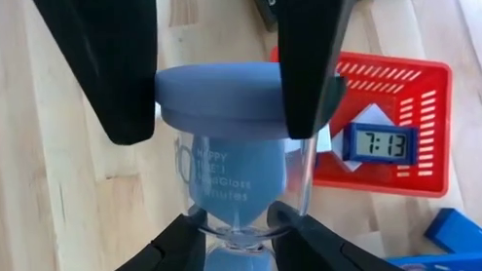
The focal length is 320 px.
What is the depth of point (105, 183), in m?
0.308
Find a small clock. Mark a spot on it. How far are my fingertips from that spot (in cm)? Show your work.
Where the fingertips would meet: pixel (244, 219), depth ≈ 10.9 cm
Small clock: pixel (376, 143), depth ≈ 28.3 cm
Ahead = object depth - fingertip depth = 28.3 - 10.9 = 17.4 cm
Right of the fingertips ≈ 13.5 cm
Down from the fingertips ≈ -3.8 cm
Distance = √(ahead² + right² + down²) = √(17.4² + 13.5² + (-3.8)²) = 22.3 cm
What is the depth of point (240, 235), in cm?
7.9
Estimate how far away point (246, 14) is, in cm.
32.6
